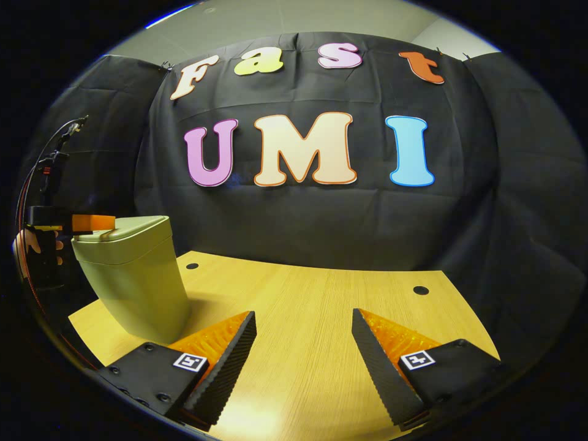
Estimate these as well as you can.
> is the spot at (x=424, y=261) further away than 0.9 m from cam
no
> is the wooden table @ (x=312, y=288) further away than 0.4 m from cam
yes
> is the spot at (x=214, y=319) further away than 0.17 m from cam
yes
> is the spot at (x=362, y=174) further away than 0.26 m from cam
yes
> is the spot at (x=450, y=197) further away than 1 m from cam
no
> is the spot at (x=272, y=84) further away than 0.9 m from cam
no
